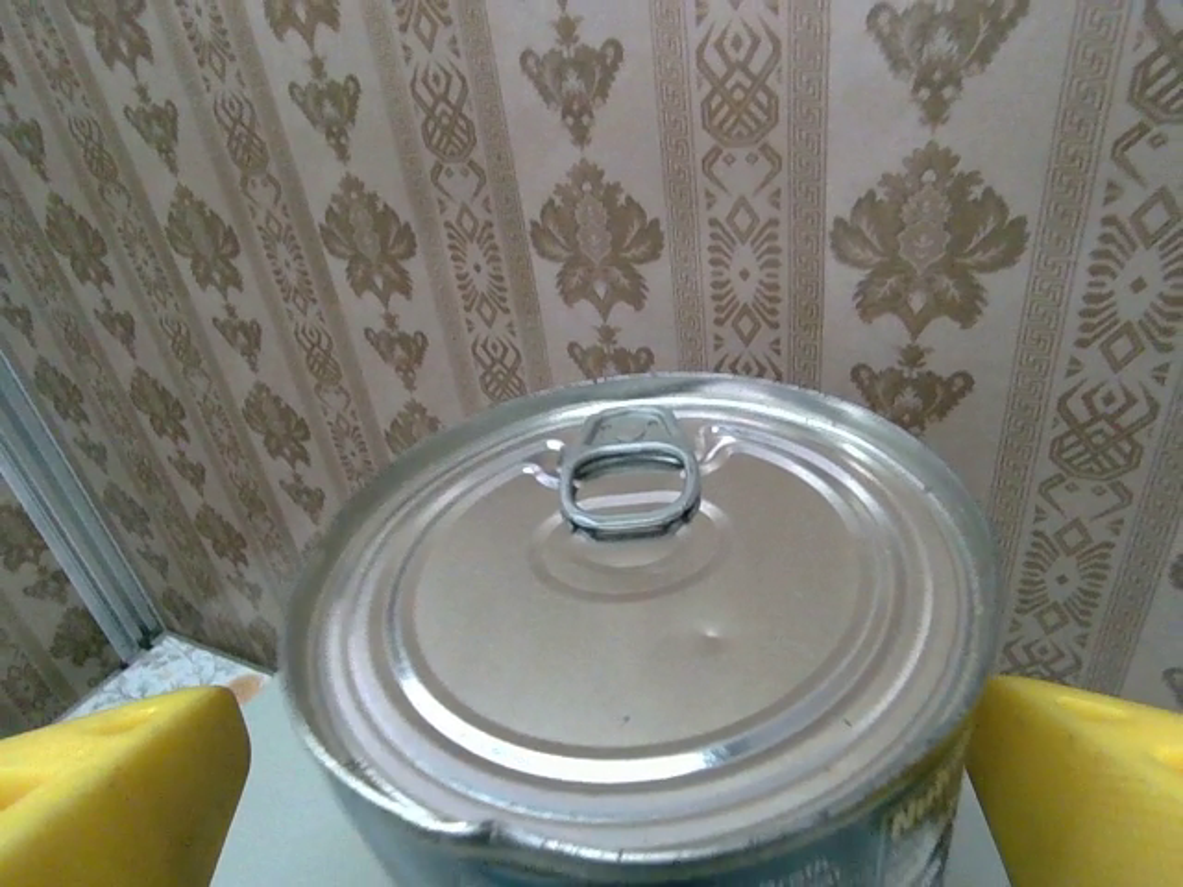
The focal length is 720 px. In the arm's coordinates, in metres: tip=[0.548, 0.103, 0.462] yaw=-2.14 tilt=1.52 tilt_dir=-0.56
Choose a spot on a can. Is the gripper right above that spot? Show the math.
Can: at (655, 629)
Where the gripper would land: (606, 717)
Offset right in the image: about 0.008 m
Offset up in the image: about -0.005 m (measured in the arm's xy plane; from this camera angle, the point appears above the landing spot)
Image right, in the arm's axes = (cos(yaw), sin(yaw)) = (cos(-2.14), sin(-2.14)) = (-0.539, -0.842)
Image up, in the arm's axes = (-sin(yaw), cos(yaw)) = (0.842, -0.539)
Move = offset right * image right + offset up * image up = 0.008 * (-0.539, -0.842) + (-0.005) * (0.842, -0.539) = (-0.009, -0.004) m
Goal = tip + move = (0.548, 0.103) + (-0.009, -0.004) = (0.539, 0.099) m
Length of the move = sqrt((-0.009)^2 + (-0.004)^2) = 0.010 m
Lined up (within 0.02 m)? 0.010 < 0.02, so yes
